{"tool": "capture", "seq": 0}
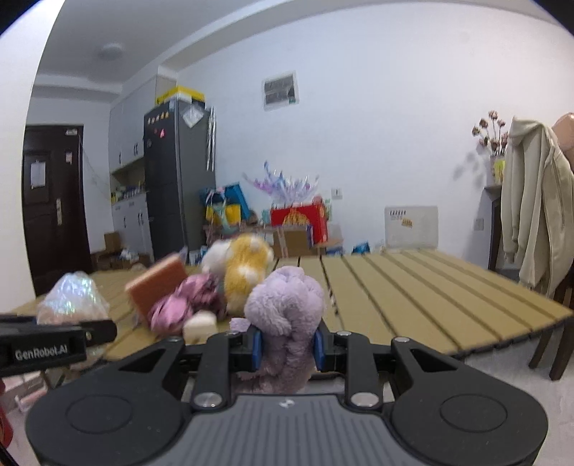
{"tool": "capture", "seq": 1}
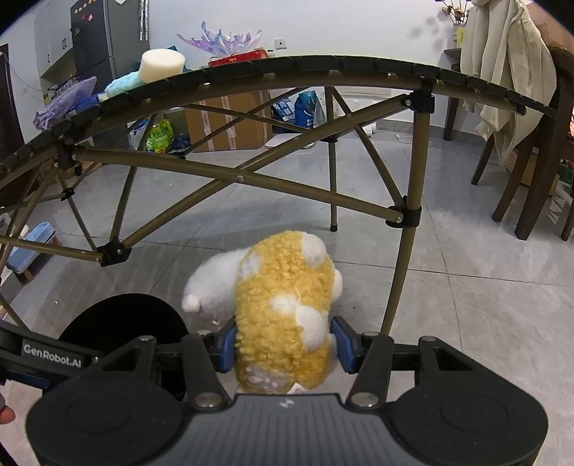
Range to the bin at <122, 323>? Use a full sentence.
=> The bin at <122, 323> lies at roughly 0.3 m from the camera.
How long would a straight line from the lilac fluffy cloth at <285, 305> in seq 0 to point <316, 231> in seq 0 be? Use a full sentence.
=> The actual distance between the lilac fluffy cloth at <285, 305> in seq 0 and point <316, 231> in seq 0 is close to 1.7 m.
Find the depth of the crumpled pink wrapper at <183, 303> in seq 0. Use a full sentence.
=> Measured from the camera, the crumpled pink wrapper at <183, 303> in seq 0 is 0.3 m away.
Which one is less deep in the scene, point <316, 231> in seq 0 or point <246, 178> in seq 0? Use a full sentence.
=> In the depth comparison of point <316, 231> in seq 0 and point <246, 178> in seq 0, the closer one is point <316, 231> in seq 0.
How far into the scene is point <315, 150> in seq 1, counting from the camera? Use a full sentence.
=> Judging by eye, point <315, 150> in seq 1 is 1.5 m from the camera.
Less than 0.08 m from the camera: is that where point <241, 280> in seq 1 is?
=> No
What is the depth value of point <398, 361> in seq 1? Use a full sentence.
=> The camera sees point <398, 361> in seq 1 at a depth of 0.1 m.
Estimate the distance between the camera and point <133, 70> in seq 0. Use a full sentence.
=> Along the camera's viewing axis, point <133, 70> in seq 0 is 2.4 m out.
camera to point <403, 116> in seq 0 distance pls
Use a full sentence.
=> The distance from the camera to point <403, 116> in seq 0 is 1.8 m.
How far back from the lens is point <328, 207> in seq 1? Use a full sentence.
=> The image puts point <328, 207> in seq 1 at a depth of 1.0 m.
